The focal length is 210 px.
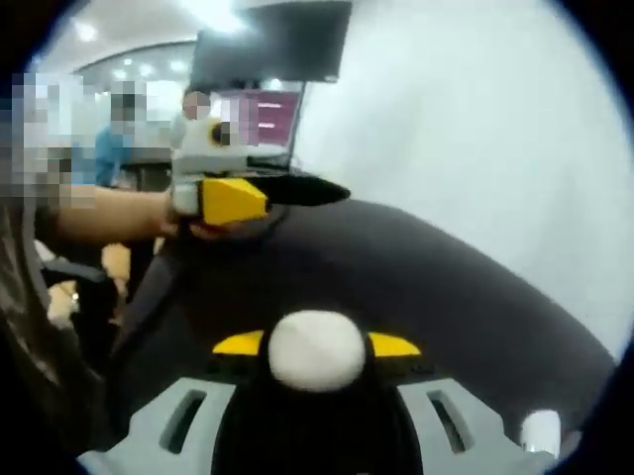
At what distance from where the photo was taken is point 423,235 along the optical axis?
469mm

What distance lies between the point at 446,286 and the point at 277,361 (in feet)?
0.790

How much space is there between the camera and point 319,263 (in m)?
0.236

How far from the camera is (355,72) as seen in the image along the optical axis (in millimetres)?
997

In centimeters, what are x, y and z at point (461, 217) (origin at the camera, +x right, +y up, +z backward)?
(44.1, 6.7, -53.2)

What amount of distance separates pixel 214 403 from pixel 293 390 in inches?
1.82

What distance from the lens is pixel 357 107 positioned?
1.018 meters

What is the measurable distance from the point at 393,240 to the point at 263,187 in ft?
0.905

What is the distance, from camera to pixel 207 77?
0.561 m

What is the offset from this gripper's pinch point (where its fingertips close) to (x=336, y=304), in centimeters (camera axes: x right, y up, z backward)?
(0.5, 0.0, -4.3)

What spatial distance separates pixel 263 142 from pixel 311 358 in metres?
0.699

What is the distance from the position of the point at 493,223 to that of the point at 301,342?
603 millimetres

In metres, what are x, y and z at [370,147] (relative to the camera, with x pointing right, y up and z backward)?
(0.264, 0.451, -0.944)

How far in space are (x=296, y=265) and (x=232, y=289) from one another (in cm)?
7.9

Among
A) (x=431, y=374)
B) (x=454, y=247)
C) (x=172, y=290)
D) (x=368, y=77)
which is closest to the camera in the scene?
(x=431, y=374)

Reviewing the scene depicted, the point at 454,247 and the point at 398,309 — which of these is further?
the point at 454,247

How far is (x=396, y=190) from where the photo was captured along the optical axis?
0.803m

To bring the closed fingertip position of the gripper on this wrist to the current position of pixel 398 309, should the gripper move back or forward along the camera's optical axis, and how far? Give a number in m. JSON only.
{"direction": "forward", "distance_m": 0.050}

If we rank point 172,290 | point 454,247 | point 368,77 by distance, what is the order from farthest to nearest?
point 368,77, point 454,247, point 172,290

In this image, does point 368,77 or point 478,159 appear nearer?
point 478,159

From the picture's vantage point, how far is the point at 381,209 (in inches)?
27.44

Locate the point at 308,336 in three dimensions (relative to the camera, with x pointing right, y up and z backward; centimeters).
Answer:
(-0.4, -4.6, -9.0)

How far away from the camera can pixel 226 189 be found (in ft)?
0.347

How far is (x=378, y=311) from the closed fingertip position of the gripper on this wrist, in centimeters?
6.1

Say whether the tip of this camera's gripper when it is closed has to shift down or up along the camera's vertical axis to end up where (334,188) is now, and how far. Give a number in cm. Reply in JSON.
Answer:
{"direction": "up", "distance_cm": 9.5}

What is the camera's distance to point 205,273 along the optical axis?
170 millimetres

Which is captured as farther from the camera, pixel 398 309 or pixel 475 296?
pixel 475 296
